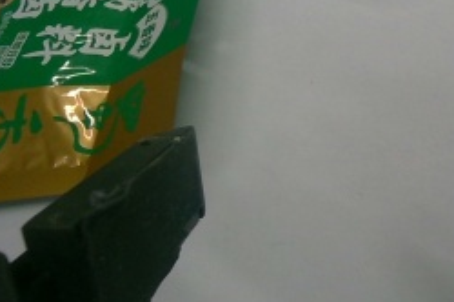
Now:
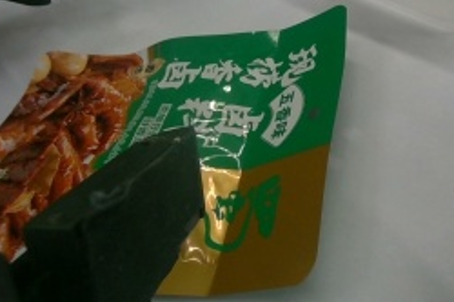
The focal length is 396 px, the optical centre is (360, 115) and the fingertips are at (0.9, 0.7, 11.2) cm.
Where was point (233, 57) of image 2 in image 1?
out of view
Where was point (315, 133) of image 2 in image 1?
[173, 40]
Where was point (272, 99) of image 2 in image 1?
[139, 20]
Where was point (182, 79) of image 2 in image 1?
[40, 8]
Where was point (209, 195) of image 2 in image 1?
[77, 109]
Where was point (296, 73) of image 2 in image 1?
out of view
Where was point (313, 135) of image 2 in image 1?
[172, 42]
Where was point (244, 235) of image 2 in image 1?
[111, 137]
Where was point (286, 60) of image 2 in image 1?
out of view
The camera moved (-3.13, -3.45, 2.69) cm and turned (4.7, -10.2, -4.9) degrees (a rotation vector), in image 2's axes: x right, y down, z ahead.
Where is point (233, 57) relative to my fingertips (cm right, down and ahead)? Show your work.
Match in image 1: out of view, so can't triangulate
Depth ≈ 24.5 cm
Right of the camera = (x - centre x) · depth / focal length = (233 - 360) · 24.5 / 396 = -7.9 cm
Down from the camera = (y - centre y) · depth / focal length = (57 - 115) · 24.5 / 396 = -3.6 cm
Offset = (right, down, depth) - fingertips = (-7.9, -3.6, 24.5) - (0.9, 0.7, 11.2) = (-8.8, -4.3, 13.3) cm
If I closed now, would that point be between the fingertips? no
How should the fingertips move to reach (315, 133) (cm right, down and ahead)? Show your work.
Match in image 1: (173, 40)
Lens distortion: small
With the camera's turn undone = (173, 40) rotated by (-4.7, 10.2, 4.9) degrees = (260, 65)
Disparity in y = 65 - 133 = -68 px
Pixels from centre = 65 - 115 = -50 px
Depth = (focal length · move down - pixels from centre · move ahead) / disparity = (396 · (-3.45) - (-50) · 2.69) / (-68) = (-1366.2 - (-134.5)) / (-68) = -1231.7 / (-68) = 18.1 cm
Right of the camera = (x - centre x) · depth / focal length = (315 - 360) · 18.1 / 396 = -2.1 cm
Down from the camera = (y - centre y) · depth / focal length = (133 - 115) · 18.1 / 396 = 0.8 cm
Offset = (right, down, depth) - fingertips = (-2.1, 0.8, 18.1) - (0.9, 0.7, 11.2) = (-3.0, 0.1, 6.9) cm
If I closed now, would that point be between the fingertips? no
